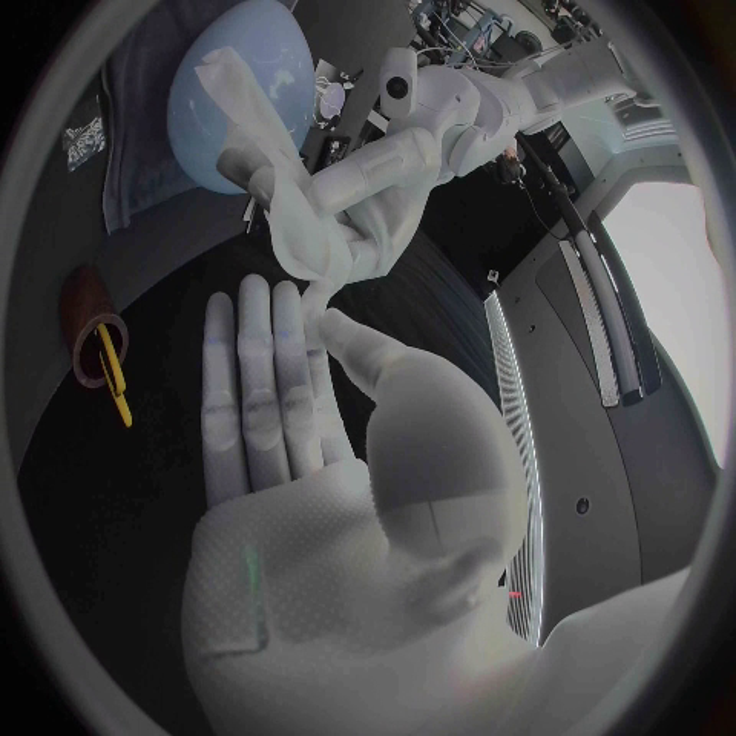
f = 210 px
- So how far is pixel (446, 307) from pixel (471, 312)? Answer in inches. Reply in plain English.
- Straight-line distance, pixel (446, 307) to pixel (471, 312): 22.5in.
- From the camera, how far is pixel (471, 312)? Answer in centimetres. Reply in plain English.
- Along the camera's viewing axis, pixel (471, 312) is 196.5cm out.
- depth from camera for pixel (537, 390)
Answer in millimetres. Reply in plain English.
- Along the camera's viewing axis, pixel (537, 390) is 1282mm out.
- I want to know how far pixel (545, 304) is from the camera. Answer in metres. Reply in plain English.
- Pixel (545, 304) lies at roughly 1.508m from the camera.
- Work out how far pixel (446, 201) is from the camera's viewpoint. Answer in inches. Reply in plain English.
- Pixel (446, 201) is at a depth of 81.2in.
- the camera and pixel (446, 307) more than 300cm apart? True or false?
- false
